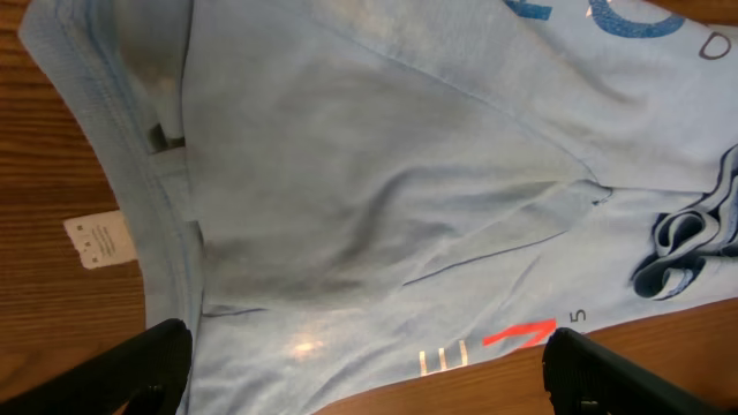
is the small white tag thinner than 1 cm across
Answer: No
